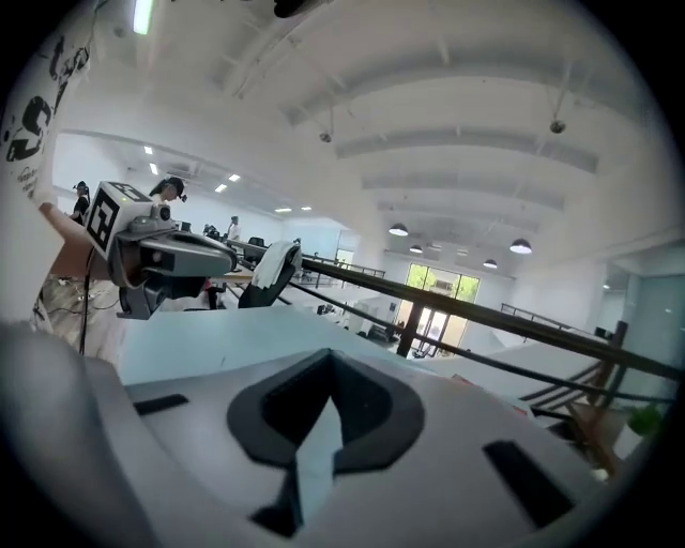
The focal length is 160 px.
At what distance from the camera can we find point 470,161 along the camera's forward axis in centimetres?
247.6

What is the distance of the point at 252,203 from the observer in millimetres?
5254

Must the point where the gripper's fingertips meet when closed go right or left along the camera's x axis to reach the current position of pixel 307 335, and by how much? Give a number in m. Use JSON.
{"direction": "left", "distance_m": 0.109}

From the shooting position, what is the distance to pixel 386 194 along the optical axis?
4.77 metres

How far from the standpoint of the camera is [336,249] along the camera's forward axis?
17.113 feet

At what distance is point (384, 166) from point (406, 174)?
25.55 inches

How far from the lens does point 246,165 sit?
90.33 inches

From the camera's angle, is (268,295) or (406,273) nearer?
(268,295)

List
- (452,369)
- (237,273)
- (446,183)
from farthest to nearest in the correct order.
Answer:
(446,183), (237,273), (452,369)

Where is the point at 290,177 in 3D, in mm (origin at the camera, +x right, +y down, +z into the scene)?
(-925, -1953, 2963)

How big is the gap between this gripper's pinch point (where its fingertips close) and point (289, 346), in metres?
0.49

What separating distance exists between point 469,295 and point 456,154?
15.013 feet

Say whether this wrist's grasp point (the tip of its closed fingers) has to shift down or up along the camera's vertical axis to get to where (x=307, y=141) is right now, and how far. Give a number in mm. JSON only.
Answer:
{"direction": "up", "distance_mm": 2900}

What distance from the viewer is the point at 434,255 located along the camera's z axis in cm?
550.4

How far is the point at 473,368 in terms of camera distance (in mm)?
571

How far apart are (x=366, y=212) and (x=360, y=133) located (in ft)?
8.37

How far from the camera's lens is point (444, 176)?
331.7cm

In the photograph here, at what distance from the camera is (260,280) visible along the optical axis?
1.18 meters

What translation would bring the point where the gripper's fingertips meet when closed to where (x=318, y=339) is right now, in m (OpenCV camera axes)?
(-0.063, 0.217, 0.513)

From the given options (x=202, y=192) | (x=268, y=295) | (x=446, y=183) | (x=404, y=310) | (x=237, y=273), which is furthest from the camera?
(x=404, y=310)

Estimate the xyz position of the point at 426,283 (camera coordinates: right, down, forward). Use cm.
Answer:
(342.1, 39.7, 563.1)

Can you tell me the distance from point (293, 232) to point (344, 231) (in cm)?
180.2

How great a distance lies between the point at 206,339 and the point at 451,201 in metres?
5.70

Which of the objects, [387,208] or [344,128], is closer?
[344,128]

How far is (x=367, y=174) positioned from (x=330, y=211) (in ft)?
5.69

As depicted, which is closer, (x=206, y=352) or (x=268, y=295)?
(x=206, y=352)

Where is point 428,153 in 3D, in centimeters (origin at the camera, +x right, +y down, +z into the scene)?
(204.9, -263.3, 280.5)
